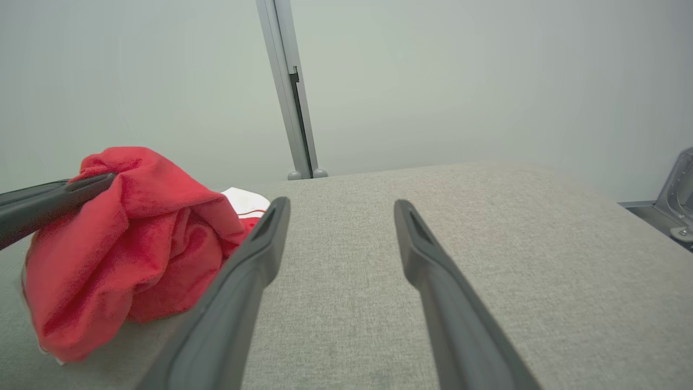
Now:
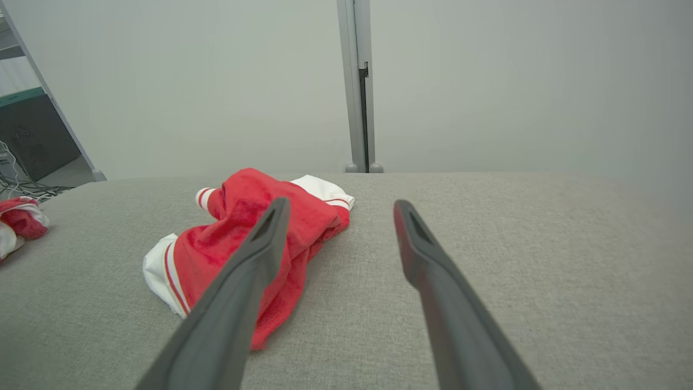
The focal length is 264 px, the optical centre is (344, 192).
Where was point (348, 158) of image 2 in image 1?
[291, 166]
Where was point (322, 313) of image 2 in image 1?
hidden
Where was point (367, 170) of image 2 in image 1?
[311, 176]
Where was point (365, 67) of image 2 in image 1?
[294, 72]
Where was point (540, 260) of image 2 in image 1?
[462, 251]
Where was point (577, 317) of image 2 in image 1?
[497, 307]
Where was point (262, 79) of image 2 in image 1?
[186, 90]
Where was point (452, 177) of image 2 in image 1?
[383, 175]
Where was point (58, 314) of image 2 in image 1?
out of view
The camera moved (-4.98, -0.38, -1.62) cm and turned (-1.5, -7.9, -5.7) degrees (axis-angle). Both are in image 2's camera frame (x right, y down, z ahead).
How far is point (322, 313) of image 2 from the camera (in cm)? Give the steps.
Same point in image 1: hidden, so can't triangulate
Estimated depth ~ 21.7 cm
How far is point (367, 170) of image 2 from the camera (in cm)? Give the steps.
Same point in image 1: (311, 176)
Lens distortion: small
Corrected for the turn = (311, 176) rotated by (1.5, 7.9, 5.7) degrees = (350, 168)
Parallax in x = 350 - 367 = -17 px
Pixels from centre = 350 - 344 = 6 px
Depth = (focal length * move right - pixels from centre * move ahead) / parallax = (264 * (-4.98) - 6 * (-1.62)) / (-17) = (-1314.72 - (-9.72)) / (-17) = -1305 / (-17) = 76.8 cm
